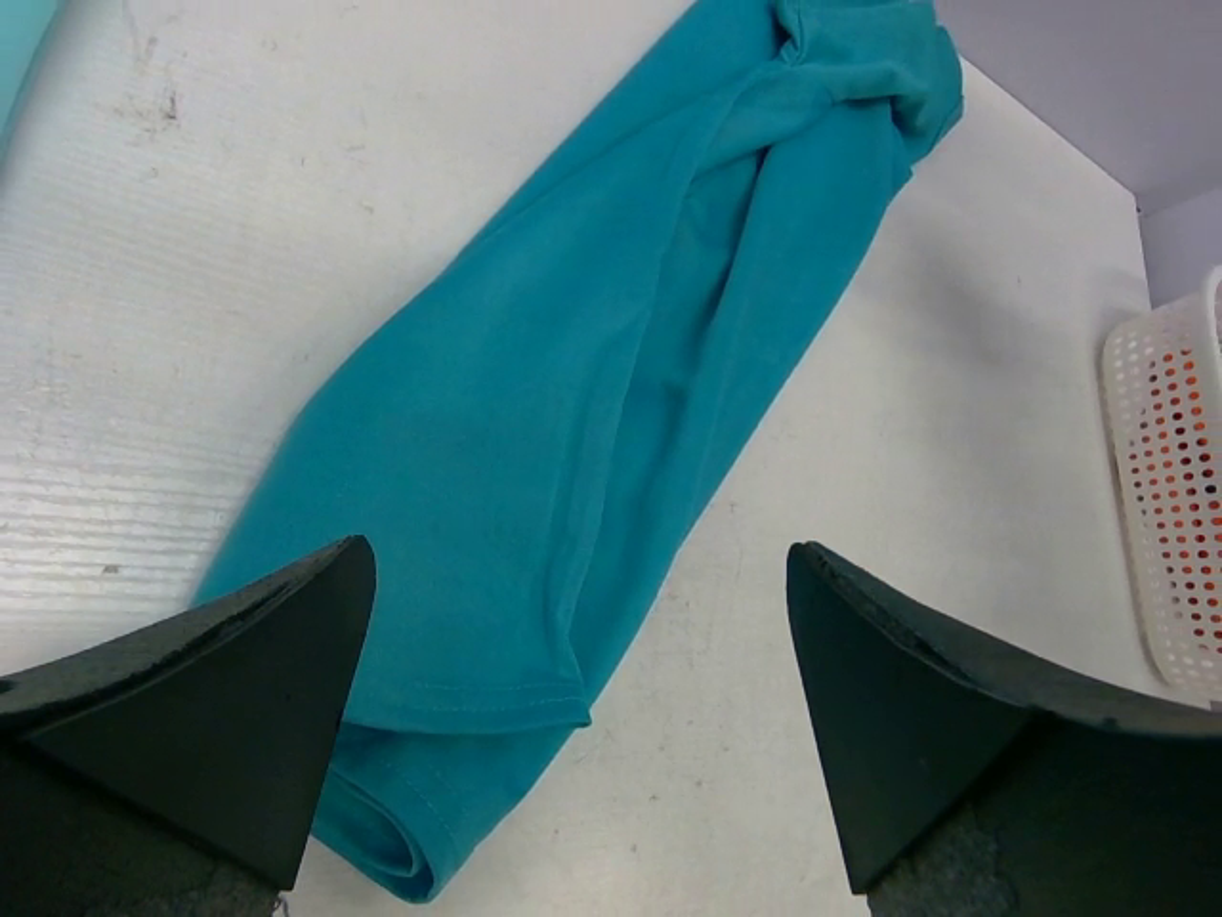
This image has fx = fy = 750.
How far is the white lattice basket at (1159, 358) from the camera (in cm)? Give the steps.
Actual size: about 28.4 cm
Edge pixels: (1161, 308), (1161, 673)
Size in the image = 673 - 308 = 365 px
Depth = focal length * actual size / size in the image = 750 * 28.4 / 365 = 58.4 cm
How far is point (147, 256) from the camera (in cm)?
22.8
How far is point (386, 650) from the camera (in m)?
0.23
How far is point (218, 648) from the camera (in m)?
0.09
